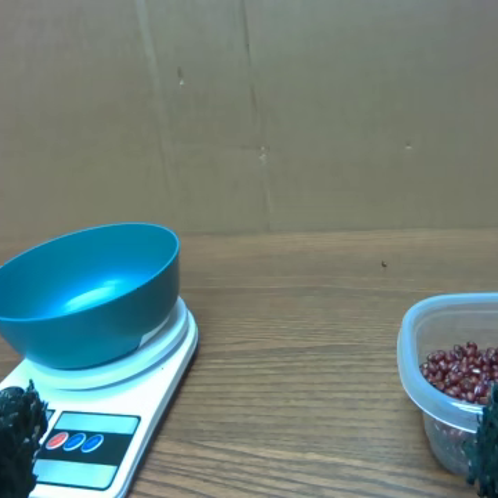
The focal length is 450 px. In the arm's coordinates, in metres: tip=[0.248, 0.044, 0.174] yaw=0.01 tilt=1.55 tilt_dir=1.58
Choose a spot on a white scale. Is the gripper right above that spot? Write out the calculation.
White scale: at (108, 400)
Where the gripper would land: below the picture
Offset right in the picture ≈ -0.142 m
Offset up in the picture ≈ 0.185 m
Picture right, in the arm's axes = (cos(yaw), sin(yaw)) = (cos(0.01), sin(0.01)) = (1.000, 0.010)
Picture up, in the arm's axes = (-sin(yaw), cos(yaw)) = (-0.010, 1.000)
Move = offset right · picture right + offset up · picture up = -0.142 · (1.000, 0.010) + 0.185 · (-0.010, 1.000) = (-0.144, 0.184) m
New position = tip + move = (0.248, 0.044) + (-0.144, 0.184) = (0.104, 0.228) m
Length of the move = √((-0.144)² + 0.184²) = 0.234 m
Lined up (within 0.02 m)? 0.234 ≥ 0.02, so no
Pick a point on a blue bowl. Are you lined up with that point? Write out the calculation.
Blue bowl: at (78, 311)
Where the gripper would land: below the picture
Offset right in the picture ≈ -0.142 m
Offset up in the picture ≈ 0.188 m
Picture right, in the arm's axes = (cos(yaw), sin(yaw)) = (cos(0.01), sin(0.01)) = (1.000, 0.010)
Picture up, in the arm's axes = (-sin(yaw), cos(yaw)) = (-0.010, 1.000)
Move = offset right · picture right + offset up · picture up = -0.142 · (1.000, 0.010) + 0.188 · (-0.010, 1.000) = (-0.144, 0.187) m
New position = tip + move = (0.248, 0.044) + (-0.144, 0.187) = (0.104, 0.231) m
Length of the move = √((-0.144)² + 0.187²) = 0.236 m
Lined up (within 0.02 m)? 0.236 ≥ 0.02, so no
